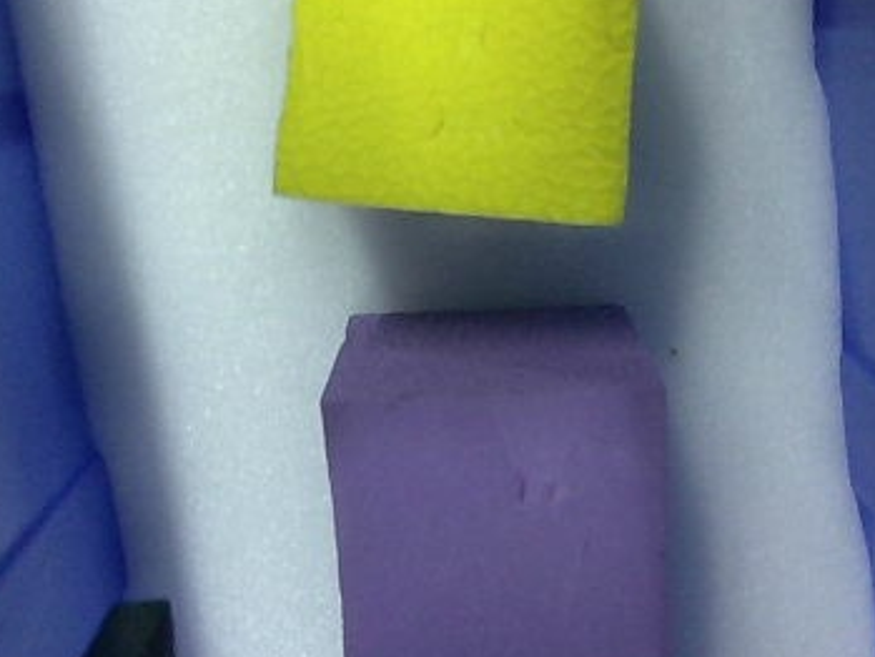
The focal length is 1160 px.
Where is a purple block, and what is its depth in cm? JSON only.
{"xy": [502, 522], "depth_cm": 20.4}
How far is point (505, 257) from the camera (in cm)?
25.8
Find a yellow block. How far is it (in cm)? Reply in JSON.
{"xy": [470, 23], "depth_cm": 18.9}
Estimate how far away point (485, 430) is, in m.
0.20
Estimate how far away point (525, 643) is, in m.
0.21
